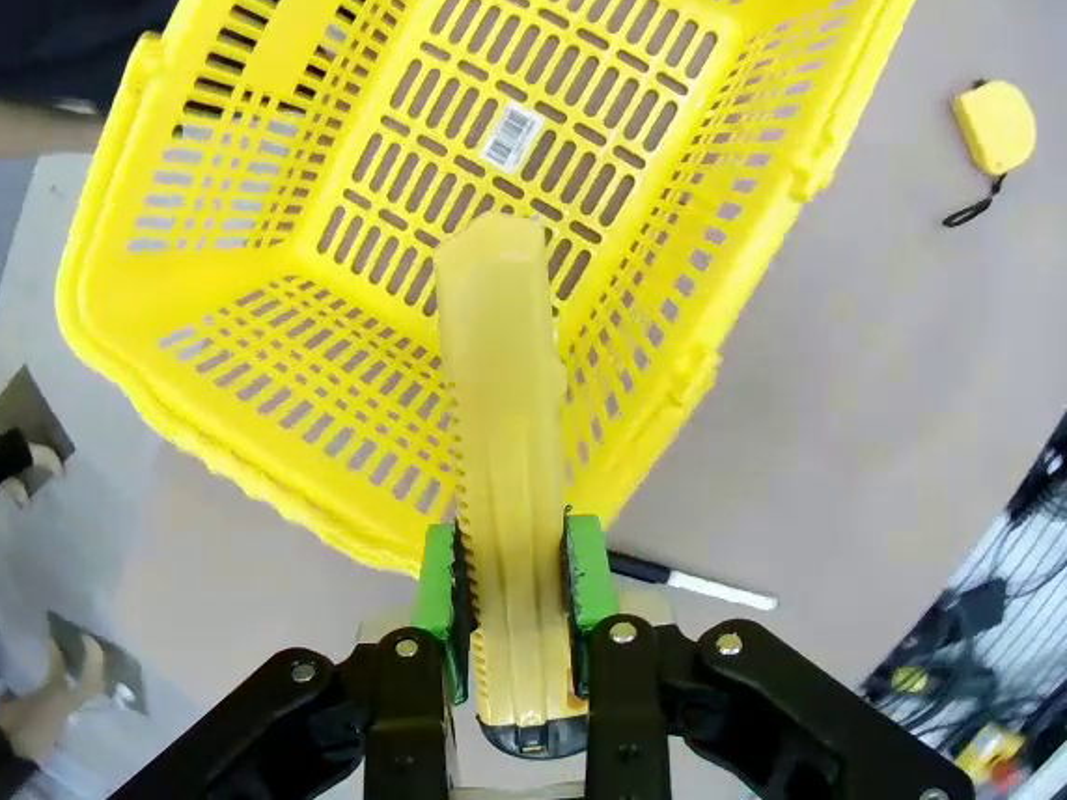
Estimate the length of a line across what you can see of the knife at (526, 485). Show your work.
Physical size ≈ 2.1 cm
Edge pixels: (460, 493), (563, 481)
Apparent size = √((563 - 460)² + (493 - 481)²) = 104 px
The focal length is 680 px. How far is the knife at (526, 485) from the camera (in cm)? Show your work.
Depth = focal length · physical size / apparent size = 680 · 2.1 / 104 = 13.7 cm
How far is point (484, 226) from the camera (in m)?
0.121
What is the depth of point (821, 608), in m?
0.442
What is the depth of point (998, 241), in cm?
35.9
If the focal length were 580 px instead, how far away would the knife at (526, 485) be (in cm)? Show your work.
Depth = focal length · physical size / apparent size = 580 · 2.1 / 104 = 11.7 cm
